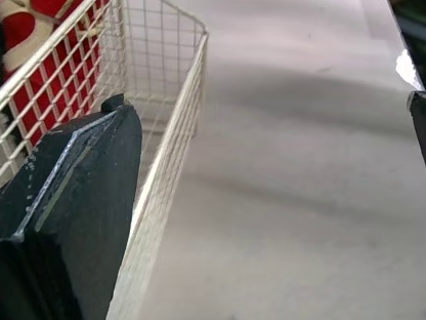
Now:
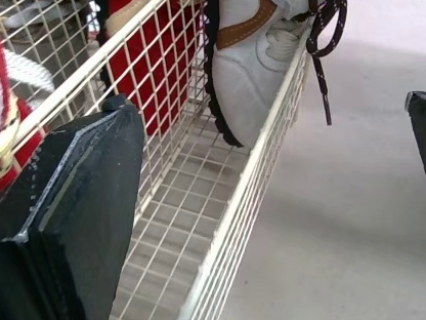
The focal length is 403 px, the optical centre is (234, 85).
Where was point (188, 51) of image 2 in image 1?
[89, 80]
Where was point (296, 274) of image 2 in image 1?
[205, 272]
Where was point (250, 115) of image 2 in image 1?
[152, 134]
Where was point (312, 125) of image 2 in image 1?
[213, 137]
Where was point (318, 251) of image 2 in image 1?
[224, 249]
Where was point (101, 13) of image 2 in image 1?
out of view
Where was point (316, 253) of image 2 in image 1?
[222, 251]
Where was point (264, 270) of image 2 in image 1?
[176, 273]
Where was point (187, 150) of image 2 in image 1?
hidden
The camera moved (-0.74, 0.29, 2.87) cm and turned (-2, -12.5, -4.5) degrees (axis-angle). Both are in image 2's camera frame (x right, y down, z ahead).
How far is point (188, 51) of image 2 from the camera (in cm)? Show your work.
Match in image 1: (89, 80)
Lens distortion: small
Without the rotation = (89, 80) rotated by (2, 12.5, 4.5) degrees = (184, 59)
Parallax in y = 59 − 51 = 8 px, too small to triangulate
Depth by eye ≈ 24.9 cm
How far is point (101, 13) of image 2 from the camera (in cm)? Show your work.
Match in image 1: out of view, so can't triangulate
Depth by eye ≈ 23.7 cm
